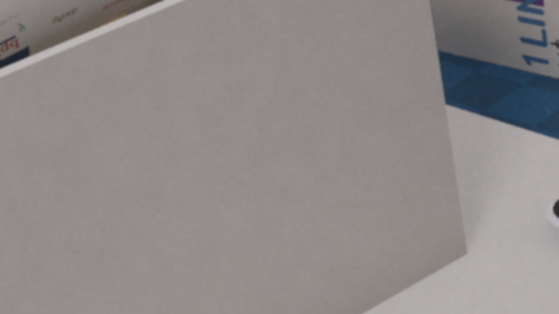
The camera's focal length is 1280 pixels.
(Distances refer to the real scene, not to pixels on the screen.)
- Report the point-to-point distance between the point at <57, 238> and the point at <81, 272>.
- 1.3 centimeters.
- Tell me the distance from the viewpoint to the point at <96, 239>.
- 33.6 centimeters.
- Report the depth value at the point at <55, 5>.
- 38.8 centimeters.
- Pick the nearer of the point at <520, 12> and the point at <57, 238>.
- The point at <57, 238>.
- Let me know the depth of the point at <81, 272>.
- 33.7 centimeters.
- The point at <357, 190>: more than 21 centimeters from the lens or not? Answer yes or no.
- Yes.
